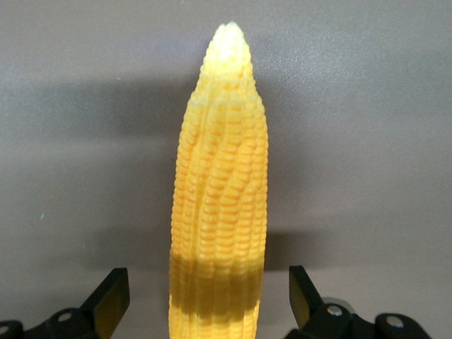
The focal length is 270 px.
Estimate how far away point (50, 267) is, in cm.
18.4
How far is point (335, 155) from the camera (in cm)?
15.7
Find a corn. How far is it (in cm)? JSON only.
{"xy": [219, 212], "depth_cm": 12.6}
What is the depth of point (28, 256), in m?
0.183
